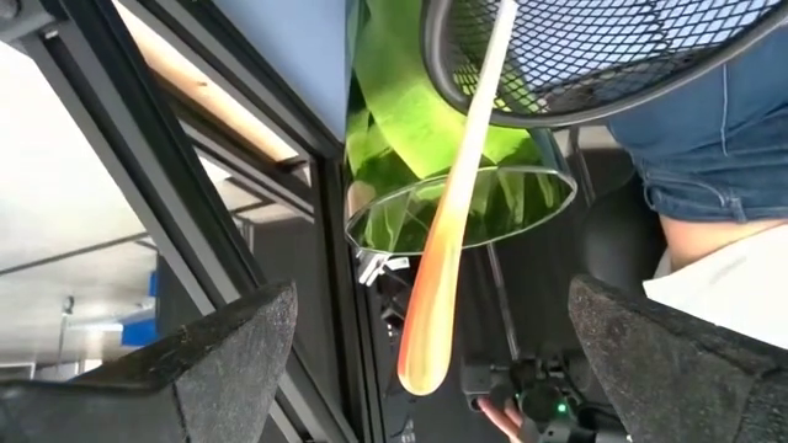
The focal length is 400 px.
Q1. For the fingertips to meet the orange utensil handle located at x=438, y=257, what sideways, vertical and forward/back shift is required? I need it in inches.
A1. 0.1 inches right, 0.3 inches up and 0.4 inches forward, relative to the hand.

